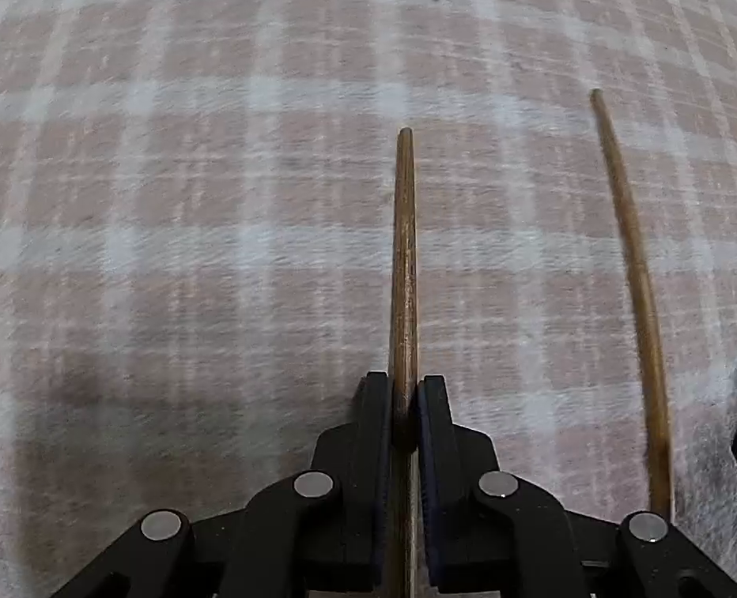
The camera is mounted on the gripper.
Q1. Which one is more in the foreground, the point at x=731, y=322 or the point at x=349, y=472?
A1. The point at x=349, y=472, I think.

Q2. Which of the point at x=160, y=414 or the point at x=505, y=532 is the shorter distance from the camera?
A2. The point at x=505, y=532 is the nearer one.

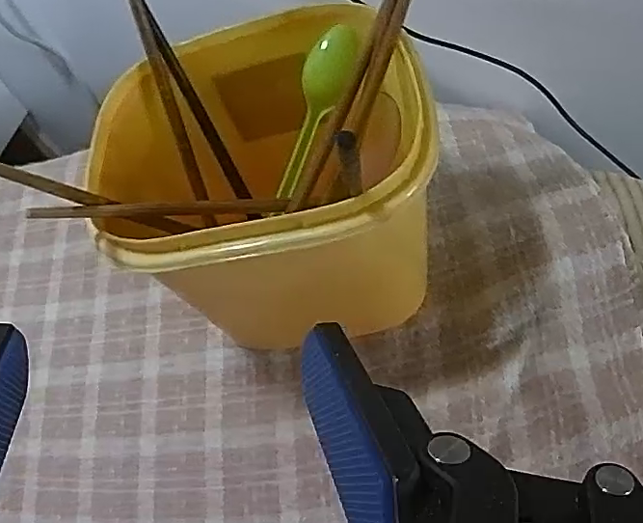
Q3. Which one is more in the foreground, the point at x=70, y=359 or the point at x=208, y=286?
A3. The point at x=208, y=286, I think.

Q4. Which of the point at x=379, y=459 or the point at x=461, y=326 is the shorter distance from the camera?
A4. The point at x=379, y=459 is the nearer one.

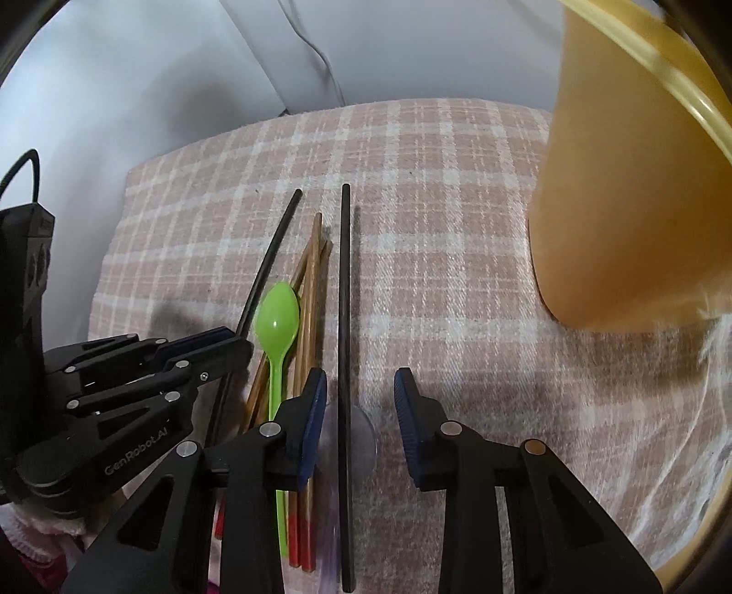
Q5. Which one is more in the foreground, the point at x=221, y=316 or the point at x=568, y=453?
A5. The point at x=568, y=453, I think.

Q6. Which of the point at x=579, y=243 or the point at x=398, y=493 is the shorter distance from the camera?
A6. The point at x=579, y=243 is the nearer one.

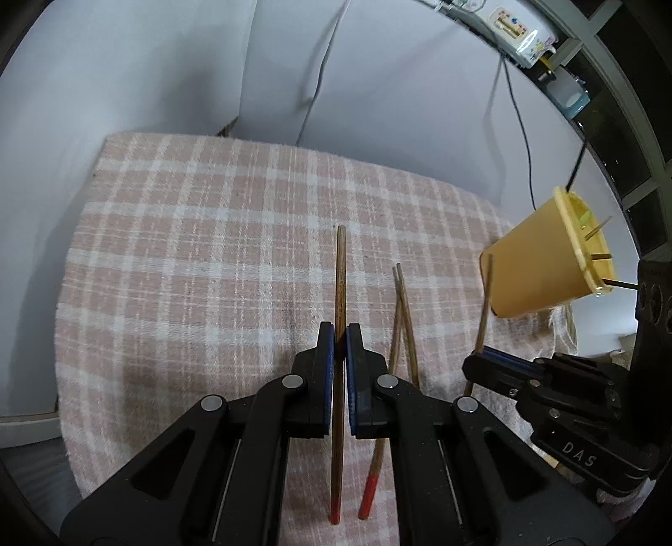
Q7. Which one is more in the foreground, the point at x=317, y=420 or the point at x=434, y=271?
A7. The point at x=317, y=420, I think.

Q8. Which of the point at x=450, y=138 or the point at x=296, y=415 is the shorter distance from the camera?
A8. The point at x=296, y=415 is the nearer one.

